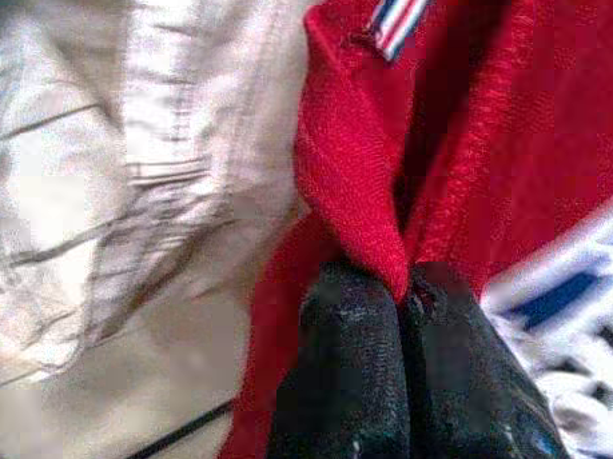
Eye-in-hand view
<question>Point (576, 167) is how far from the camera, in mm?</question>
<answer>104 mm</answer>
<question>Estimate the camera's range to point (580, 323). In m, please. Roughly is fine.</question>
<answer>0.12 m</answer>
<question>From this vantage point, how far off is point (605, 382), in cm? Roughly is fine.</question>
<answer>14 cm</answer>
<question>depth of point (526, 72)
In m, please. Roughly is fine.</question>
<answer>0.09 m</answer>
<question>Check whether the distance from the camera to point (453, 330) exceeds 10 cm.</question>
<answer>No</answer>
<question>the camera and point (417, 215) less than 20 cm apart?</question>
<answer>Yes</answer>
